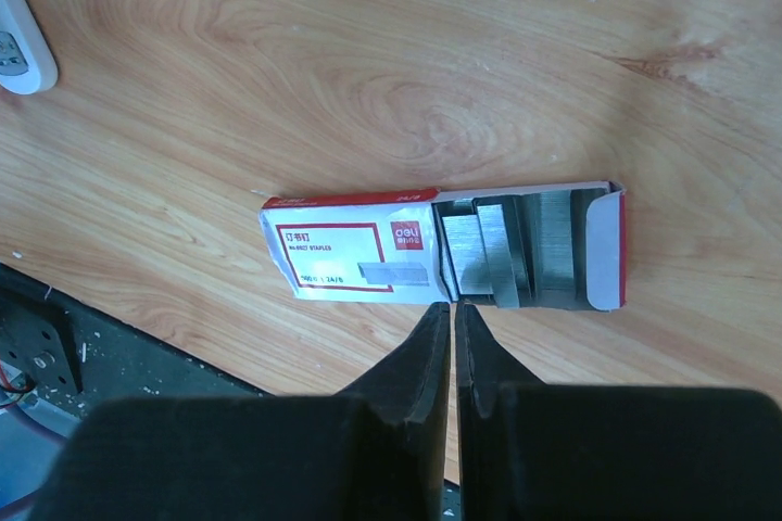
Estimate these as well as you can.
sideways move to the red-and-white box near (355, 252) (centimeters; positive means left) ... 2.7
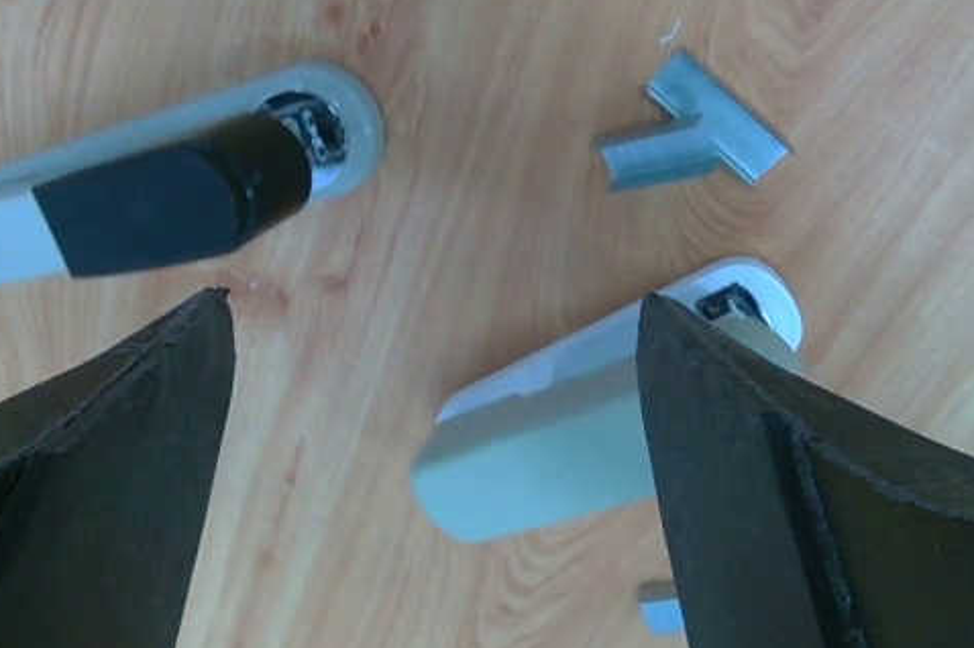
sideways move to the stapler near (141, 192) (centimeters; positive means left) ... 6.4
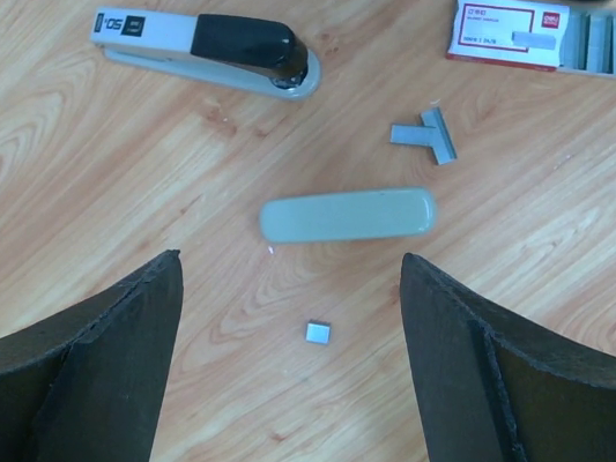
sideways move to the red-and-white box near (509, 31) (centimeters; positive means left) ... -13.4
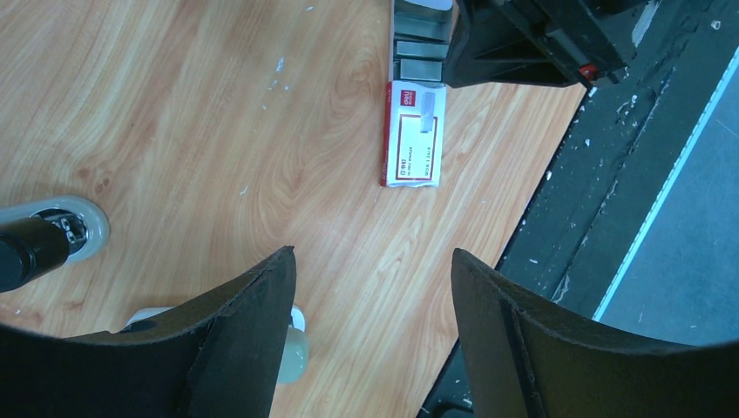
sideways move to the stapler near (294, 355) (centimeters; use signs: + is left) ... 4.4
